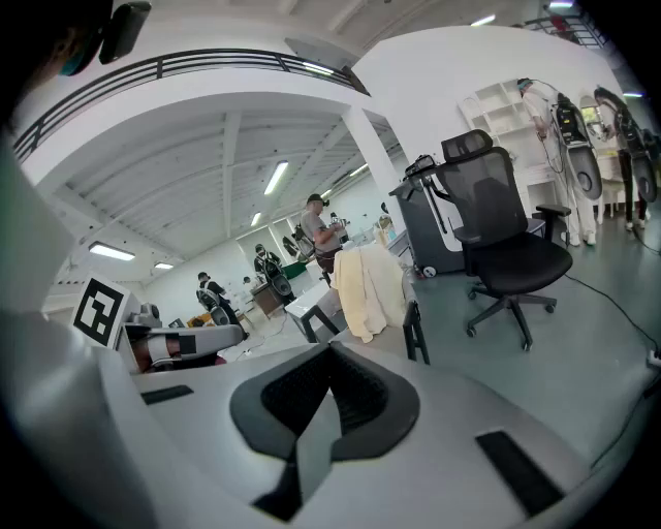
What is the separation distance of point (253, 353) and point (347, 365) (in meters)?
2.836

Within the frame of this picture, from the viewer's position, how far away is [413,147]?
201.9cm

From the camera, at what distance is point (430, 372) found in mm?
62

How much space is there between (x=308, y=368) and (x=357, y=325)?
0.662 meters

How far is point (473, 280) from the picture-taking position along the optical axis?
1.103 m

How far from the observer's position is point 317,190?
5266 mm

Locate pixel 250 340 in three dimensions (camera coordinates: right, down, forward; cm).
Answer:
(-161.2, 148.2, 273.2)

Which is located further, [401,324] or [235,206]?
[235,206]

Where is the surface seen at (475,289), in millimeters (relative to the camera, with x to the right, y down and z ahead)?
(1097, 182, 933)

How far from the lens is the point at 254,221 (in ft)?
15.046

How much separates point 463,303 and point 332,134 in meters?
3.294

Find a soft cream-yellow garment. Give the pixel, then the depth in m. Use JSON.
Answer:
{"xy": [370, 288], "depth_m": 0.721}

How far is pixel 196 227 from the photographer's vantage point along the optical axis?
3.164 meters

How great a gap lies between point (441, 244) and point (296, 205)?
16.121 feet

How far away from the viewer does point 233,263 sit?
478.7 cm

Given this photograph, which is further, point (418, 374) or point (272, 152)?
point (272, 152)

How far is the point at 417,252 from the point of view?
5.066 ft

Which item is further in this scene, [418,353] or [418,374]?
[418,353]
